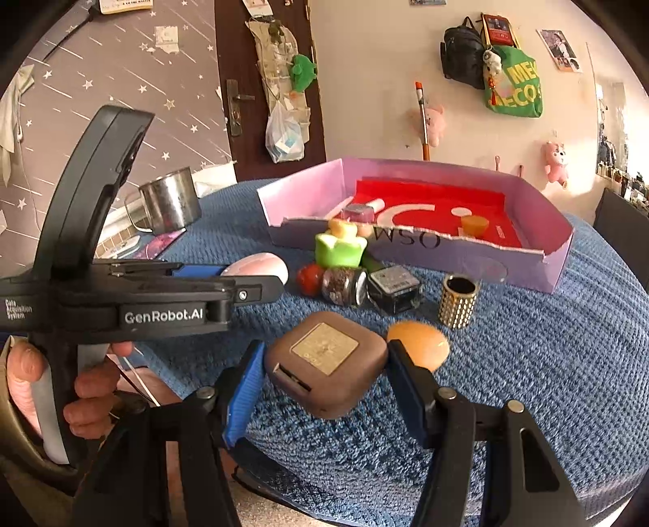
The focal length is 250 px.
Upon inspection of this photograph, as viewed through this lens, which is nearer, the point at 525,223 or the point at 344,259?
the point at 344,259

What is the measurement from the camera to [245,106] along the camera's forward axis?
0.831 m

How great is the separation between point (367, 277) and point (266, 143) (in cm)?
105.0

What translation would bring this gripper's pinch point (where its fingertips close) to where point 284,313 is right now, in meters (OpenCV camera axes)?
(-0.033, -0.011, 0.062)

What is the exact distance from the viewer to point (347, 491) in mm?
95

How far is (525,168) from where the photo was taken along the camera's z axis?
3.023 feet

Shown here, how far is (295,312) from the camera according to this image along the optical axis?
0.191 meters

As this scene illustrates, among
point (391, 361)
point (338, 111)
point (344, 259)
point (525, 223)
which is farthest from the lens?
point (338, 111)

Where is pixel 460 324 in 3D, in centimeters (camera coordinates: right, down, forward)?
(9.6, 3.1, 15.5)

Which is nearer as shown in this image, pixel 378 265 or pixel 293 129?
pixel 378 265

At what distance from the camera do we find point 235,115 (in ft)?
2.653

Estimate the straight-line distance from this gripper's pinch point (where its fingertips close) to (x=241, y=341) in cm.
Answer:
7.4

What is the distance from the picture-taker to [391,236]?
0.209 m

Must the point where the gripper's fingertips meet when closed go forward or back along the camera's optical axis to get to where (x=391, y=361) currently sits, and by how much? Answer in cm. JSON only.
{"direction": "back", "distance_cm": 2.4}

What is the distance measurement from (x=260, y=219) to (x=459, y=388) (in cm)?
35.3

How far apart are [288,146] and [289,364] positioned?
1100mm

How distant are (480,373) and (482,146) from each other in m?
1.399

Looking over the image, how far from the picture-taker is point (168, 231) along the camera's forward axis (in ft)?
1.337

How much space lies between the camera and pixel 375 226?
8.22 inches

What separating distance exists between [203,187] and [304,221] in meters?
0.670

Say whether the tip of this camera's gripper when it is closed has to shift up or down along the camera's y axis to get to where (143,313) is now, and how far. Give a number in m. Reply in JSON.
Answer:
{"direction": "up", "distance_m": 0.025}

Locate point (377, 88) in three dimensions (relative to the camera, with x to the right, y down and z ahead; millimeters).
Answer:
(299, -1109, 1086)

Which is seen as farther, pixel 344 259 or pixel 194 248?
pixel 194 248

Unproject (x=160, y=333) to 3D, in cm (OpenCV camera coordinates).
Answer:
(-6.3, 2.0, 7.8)

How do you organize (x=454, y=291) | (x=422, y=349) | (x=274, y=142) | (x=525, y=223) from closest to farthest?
(x=422, y=349) → (x=454, y=291) → (x=525, y=223) → (x=274, y=142)

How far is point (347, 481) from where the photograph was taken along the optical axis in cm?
9.5

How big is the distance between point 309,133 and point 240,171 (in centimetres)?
60.1
